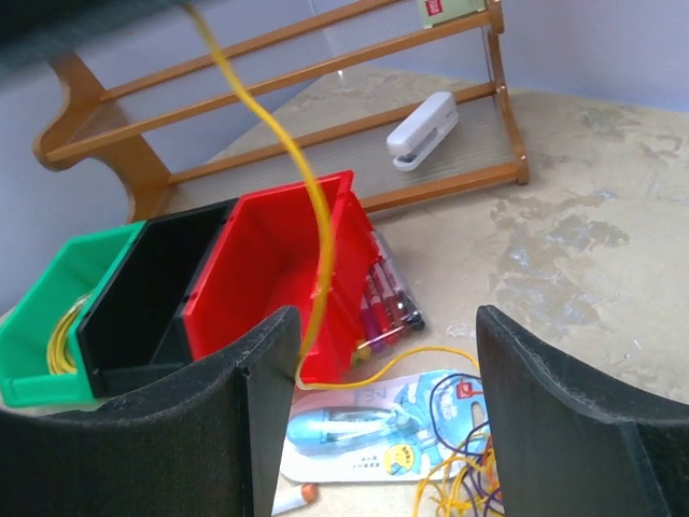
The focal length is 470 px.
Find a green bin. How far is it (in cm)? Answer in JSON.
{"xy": [80, 269], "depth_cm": 52.4}
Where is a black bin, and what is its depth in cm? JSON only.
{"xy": [130, 334], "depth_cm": 43.8}
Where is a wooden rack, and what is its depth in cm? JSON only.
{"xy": [93, 119], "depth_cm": 55.4}
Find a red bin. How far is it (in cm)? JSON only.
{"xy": [257, 279], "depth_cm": 43.8}
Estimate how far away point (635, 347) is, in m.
0.33
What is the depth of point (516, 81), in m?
0.60
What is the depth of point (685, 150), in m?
0.43
